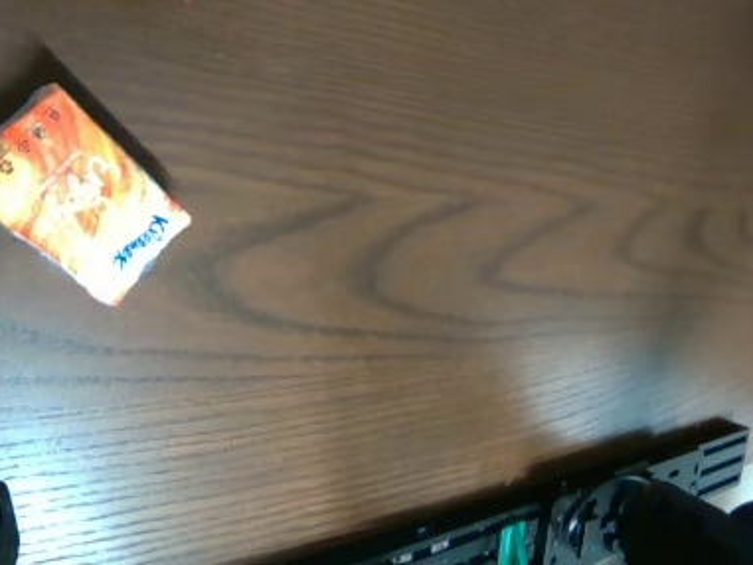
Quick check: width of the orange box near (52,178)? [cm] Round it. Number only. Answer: 5
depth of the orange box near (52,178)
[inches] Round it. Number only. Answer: 9
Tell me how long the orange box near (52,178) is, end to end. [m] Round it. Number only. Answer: 0.07
